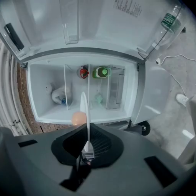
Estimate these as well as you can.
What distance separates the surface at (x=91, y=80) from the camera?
70 cm.
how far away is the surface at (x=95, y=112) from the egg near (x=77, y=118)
39 cm.
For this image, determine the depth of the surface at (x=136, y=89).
41 cm.
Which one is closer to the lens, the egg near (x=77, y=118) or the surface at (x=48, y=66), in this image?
The egg near (x=77, y=118).
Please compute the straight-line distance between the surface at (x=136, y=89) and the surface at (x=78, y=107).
53 cm.
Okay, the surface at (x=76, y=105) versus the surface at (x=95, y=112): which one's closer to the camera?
The surface at (x=95, y=112).
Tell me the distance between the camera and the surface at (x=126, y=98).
49 cm.
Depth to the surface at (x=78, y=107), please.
55 cm.
